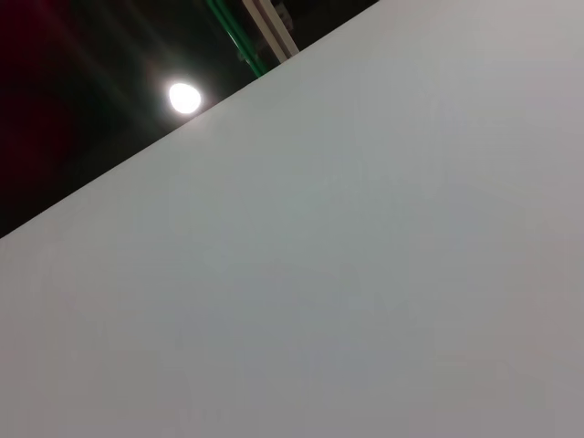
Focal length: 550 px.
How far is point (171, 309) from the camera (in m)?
0.774
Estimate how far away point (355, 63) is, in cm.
107.5
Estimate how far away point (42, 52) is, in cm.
341.9
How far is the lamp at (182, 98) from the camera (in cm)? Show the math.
Actual size ≈ 19.2 cm
Opposite edges: (173, 108), (193, 88)
Size in pixels = √((193 - 173)² + (108 - 88)²) = 28 px
Depth = focal length × actual size / size in pixels = 550 × 19.2 / 28 = 377.1 cm
